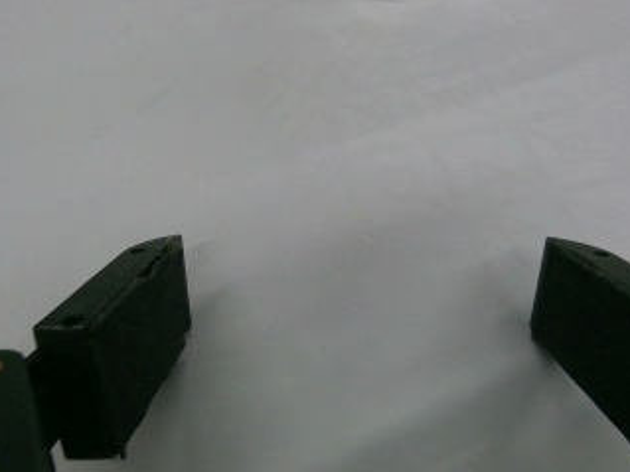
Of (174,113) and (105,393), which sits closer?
(105,393)

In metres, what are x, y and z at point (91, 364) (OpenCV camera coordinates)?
(-0.032, 0.019, 0.062)

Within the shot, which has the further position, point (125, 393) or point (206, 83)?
point (206, 83)

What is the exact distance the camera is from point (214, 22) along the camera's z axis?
0.162 metres

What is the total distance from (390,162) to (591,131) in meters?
0.065

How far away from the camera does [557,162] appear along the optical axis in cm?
12.8

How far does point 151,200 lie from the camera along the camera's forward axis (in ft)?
0.412

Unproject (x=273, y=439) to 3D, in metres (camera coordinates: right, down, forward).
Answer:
(-0.009, 0.045, 0.095)

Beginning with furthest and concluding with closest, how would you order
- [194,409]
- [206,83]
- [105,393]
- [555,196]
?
[206,83]
[555,196]
[194,409]
[105,393]

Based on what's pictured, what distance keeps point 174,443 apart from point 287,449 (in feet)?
0.083

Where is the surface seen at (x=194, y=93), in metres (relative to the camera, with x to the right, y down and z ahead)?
(-0.041, -0.048, 0.145)

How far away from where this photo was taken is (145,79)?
149mm

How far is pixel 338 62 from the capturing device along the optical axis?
0.493ft

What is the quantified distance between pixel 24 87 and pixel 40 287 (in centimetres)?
7.9

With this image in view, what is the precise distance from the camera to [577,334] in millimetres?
79

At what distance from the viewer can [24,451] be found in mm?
47

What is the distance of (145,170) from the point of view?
131mm

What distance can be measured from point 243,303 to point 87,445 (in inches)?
1.98

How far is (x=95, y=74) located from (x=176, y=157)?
0.168ft

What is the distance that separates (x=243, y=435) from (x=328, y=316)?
3.3 cm

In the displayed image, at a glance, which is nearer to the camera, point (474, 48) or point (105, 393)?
point (105, 393)

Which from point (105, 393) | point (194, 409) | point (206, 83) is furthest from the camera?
point (206, 83)

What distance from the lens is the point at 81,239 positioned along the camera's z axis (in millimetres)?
120
